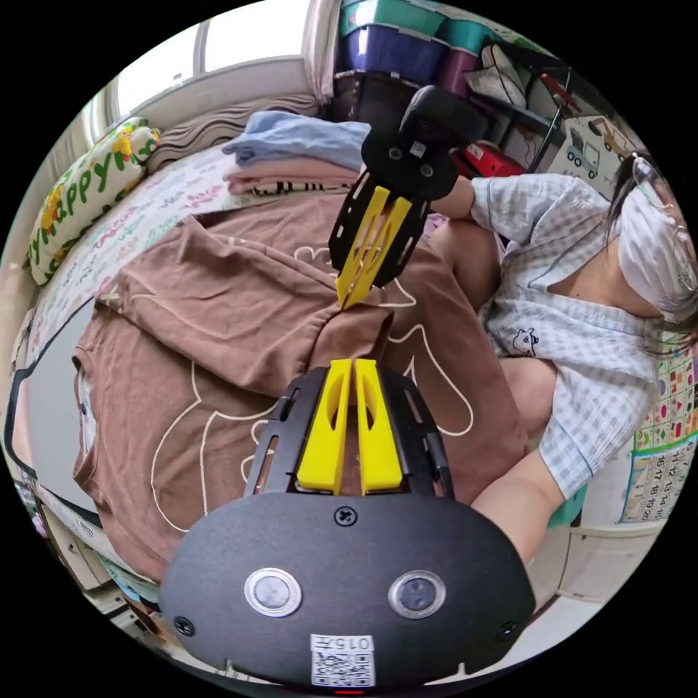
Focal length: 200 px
Farther one, pixel 327,190 or pixel 202,449?

pixel 327,190

Farther one, pixel 192,315 or pixel 233,488?

pixel 192,315

Farther one, pixel 233,374 or pixel 480,363?

pixel 480,363

how far away is pixel 462,462 from the camera in this shot
Give it in centimetres.

21.0

Distance between pixel 327,190 and pixel 233,374 please
Give it in centimetres.

46.6

how far away is pixel 462,462 from pixel 233,488
Give it in centimetres.

26.9

Pixel 192,315 and pixel 480,363: distance? Give it in centimetres.

41.4

